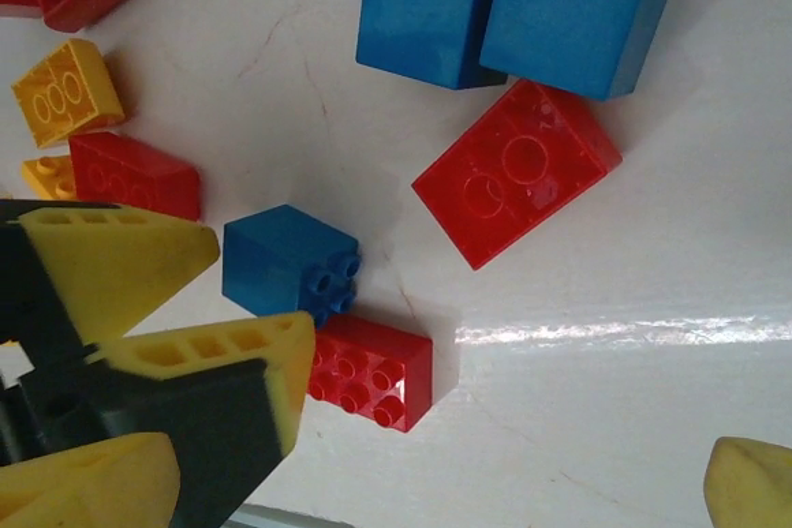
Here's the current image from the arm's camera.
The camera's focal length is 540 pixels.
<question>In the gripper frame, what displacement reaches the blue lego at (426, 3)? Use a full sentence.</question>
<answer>In the end effector's own frame, reaching the blue lego at (426, 3) takes a move of 0.4 cm left, 7.2 cm up and 7.4 cm forward.</answer>
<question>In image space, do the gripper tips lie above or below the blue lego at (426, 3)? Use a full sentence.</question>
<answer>The gripper tips appear below the blue lego at (426, 3) in the camera image.</answer>
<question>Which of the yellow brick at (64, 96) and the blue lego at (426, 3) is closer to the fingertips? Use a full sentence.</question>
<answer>Among the blue lego at (426, 3) and the yellow brick at (64, 96), the end effector's fingertips are closer to the blue lego.</answer>
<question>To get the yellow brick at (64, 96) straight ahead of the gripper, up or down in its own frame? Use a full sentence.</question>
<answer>To aim directly at the yellow brick at (64, 96), the end effector must shift, in its own frame, up.</answer>
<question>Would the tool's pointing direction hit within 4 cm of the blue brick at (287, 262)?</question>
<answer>Nope</answer>
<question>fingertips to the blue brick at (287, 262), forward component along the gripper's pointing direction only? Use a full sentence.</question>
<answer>To be level with the blue brick at (287, 262), the gripper must still advance 9.6 cm.</answer>
